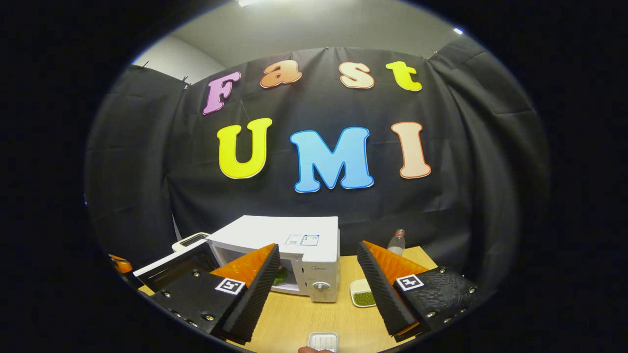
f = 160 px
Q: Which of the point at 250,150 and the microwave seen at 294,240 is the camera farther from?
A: point at 250,150
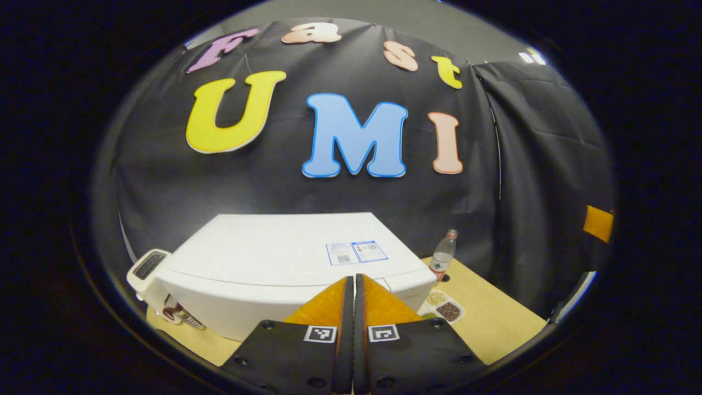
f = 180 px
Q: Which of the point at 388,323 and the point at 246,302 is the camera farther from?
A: point at 246,302
